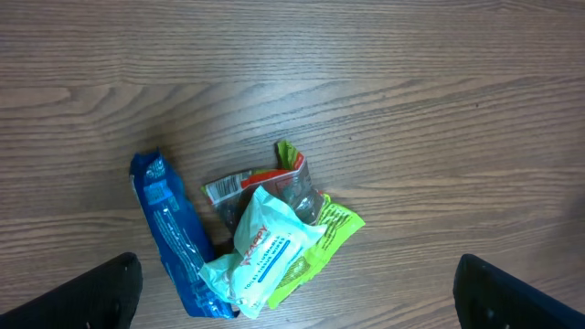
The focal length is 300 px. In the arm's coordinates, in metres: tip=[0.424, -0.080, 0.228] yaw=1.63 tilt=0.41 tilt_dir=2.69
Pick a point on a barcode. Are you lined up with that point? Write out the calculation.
Barcode: pixel (224, 187)
Spot straight below the gripper: (250, 178)
Gap right in the image ≈ -0.026 m
Gap up in the image ≈ -0.011 m
Image right, in the arm's axes = (cos(yaw), sin(yaw)) = (cos(1.63), sin(1.63)) = (-0.059, 0.998)
Image up, in the arm's axes = (-sin(yaw), cos(yaw)) = (-0.998, -0.059)
Move = gap right × image right + gap up × image up = -0.026 × (-0.059, 0.998) + (-0.011) × (-0.998, -0.059) = (0.013, -0.025) m
New position = tip + move = (0.424, -0.080) + (0.013, -0.025) = (0.437, -0.105) m
Length of the move = √(0.013² + (-0.025)²) = 0.028 m
Lined up (within 0.02 m)? 0.028 ≥ 0.02, so no
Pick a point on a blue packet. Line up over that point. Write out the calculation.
Blue packet: pixel (184, 243)
Spot straight below the gripper: (250, 178)
Gap right in the image ≈ -0.064 m
Gap up in the image ≈ -0.062 m
Image right, in the arm's axes = (cos(yaw), sin(yaw)) = (cos(1.63), sin(1.63)) = (-0.059, 0.998)
Image up, in the arm's axes = (-sin(yaw), cos(yaw)) = (-0.998, -0.059)
Move = gap right × image right + gap up × image up = -0.064 × (-0.059, 0.998) + (-0.062) × (-0.998, -0.059) = (0.066, -0.060) m
New position = tip + move = (0.424, -0.080) + (0.066, -0.060) = (0.490, -0.140) m
Length of the move = √(0.066² + (-0.060)²) = 0.089 m
Lined up before moving (within 0.02 m)? 0.089 ≥ 0.02, so no
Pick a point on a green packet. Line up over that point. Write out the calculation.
Green packet: pixel (342, 220)
Spot straight below the gripper: (250, 178)
Gap right in the image ≈ 0.103 m
Gap up in the image ≈ -0.053 m
Image right, in the arm's axes = (cos(yaw), sin(yaw)) = (cos(1.63), sin(1.63)) = (-0.059, 0.998)
Image up, in the arm's axes = (-sin(yaw), cos(yaw)) = (-0.998, -0.059)
Move = gap right × image right + gap up × image up = 0.103 × (-0.059, 0.998) + (-0.053) × (-0.998, -0.059) = (0.047, 0.106) m
New position = tip + move = (0.424, -0.080) + (0.047, 0.106) = (0.471, 0.026) m
Length of the move = √(0.047² + 0.106²) = 0.116 m
Lined up before moving (within 0.02 m)? 0.116 ≥ 0.02, so no
